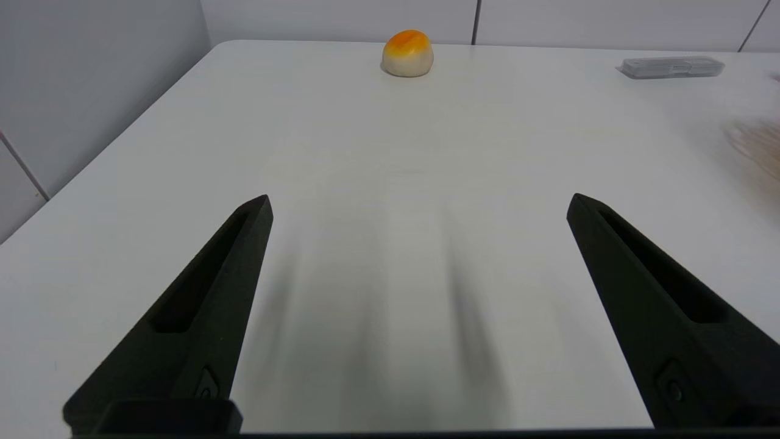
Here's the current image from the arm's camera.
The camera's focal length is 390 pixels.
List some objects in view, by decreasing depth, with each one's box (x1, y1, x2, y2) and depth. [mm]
- clear plastic box: [617, 56, 725, 79]; 498 mm
- orange and white bun: [382, 30, 434, 77]; 460 mm

